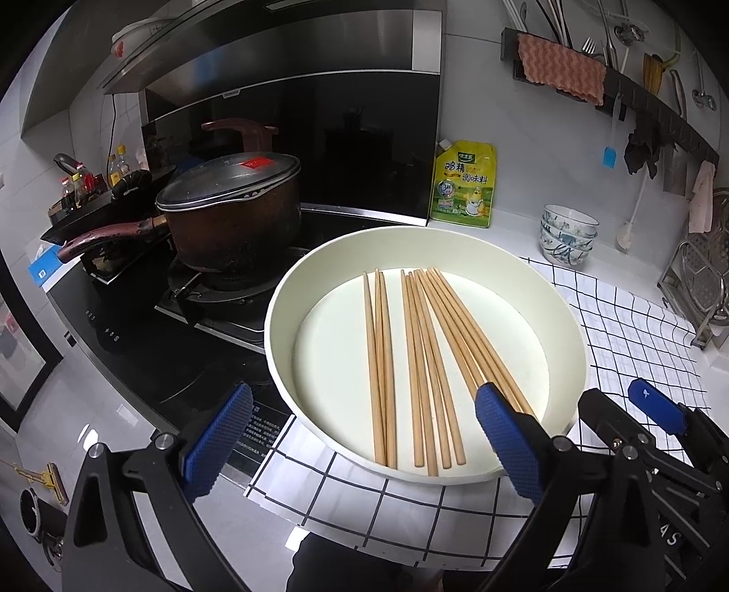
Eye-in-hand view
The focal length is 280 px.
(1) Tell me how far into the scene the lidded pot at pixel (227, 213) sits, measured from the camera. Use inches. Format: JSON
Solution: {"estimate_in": 9.8}
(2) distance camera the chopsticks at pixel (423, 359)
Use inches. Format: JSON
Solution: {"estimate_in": 9.9}
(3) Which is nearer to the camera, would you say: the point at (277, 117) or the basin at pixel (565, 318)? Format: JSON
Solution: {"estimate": "basin at pixel (565, 318)"}
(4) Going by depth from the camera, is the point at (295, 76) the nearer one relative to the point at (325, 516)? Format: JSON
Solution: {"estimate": false}
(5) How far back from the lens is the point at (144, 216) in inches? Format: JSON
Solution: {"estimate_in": 14.3}
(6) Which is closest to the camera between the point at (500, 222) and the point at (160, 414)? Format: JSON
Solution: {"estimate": "point at (160, 414)"}
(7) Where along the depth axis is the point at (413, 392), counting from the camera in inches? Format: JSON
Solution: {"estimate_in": 8.9}
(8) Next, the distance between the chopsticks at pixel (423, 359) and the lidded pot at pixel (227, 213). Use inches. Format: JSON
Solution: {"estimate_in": 9.5}
